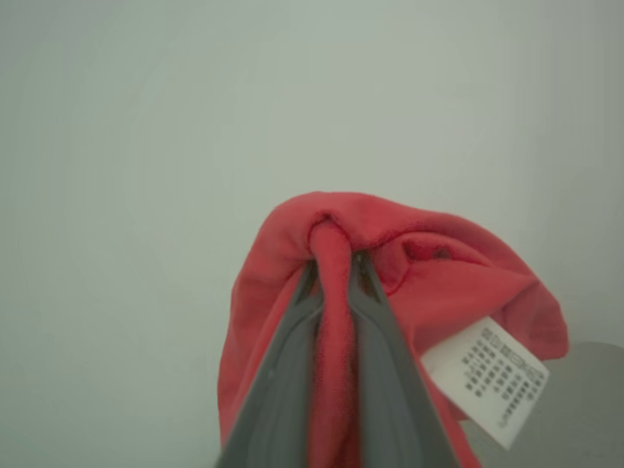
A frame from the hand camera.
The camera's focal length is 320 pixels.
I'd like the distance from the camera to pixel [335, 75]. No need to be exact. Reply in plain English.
That's 486 mm.
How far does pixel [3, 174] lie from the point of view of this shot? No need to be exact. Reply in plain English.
Pixel [3, 174] sits about 401 mm away.
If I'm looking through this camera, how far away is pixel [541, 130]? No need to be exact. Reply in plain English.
That's 609 mm.
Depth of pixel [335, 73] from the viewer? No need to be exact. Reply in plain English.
About 486 mm from the camera.
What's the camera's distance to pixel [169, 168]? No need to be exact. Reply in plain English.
Pixel [169, 168] sits about 458 mm away.
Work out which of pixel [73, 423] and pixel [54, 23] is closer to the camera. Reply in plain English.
Pretty sure it's pixel [54, 23].
